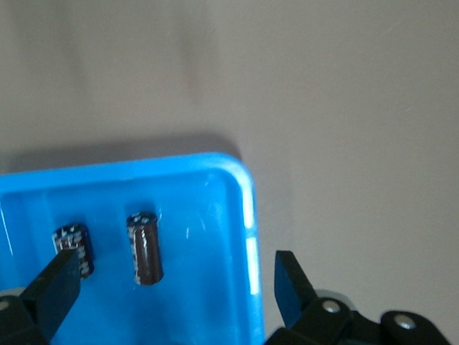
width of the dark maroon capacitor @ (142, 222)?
The width of the dark maroon capacitor @ (142, 222) is 2.4 cm.

